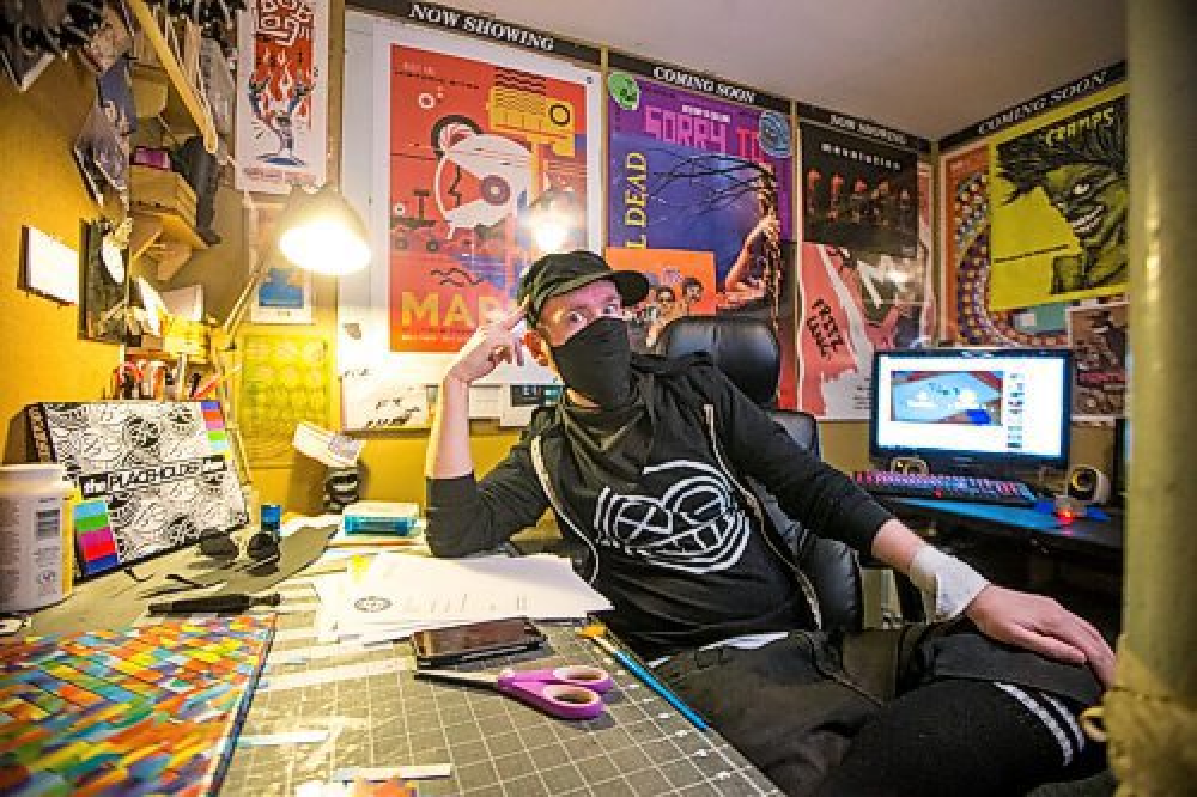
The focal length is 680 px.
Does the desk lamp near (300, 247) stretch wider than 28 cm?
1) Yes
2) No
2
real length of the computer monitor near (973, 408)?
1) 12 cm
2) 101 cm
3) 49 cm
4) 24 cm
3
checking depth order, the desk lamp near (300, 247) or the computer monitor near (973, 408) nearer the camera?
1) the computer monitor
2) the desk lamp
2
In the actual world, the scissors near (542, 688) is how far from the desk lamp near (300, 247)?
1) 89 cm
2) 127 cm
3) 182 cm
1
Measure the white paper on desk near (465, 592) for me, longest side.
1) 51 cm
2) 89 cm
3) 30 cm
3
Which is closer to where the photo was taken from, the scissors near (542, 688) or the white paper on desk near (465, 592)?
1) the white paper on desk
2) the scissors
2
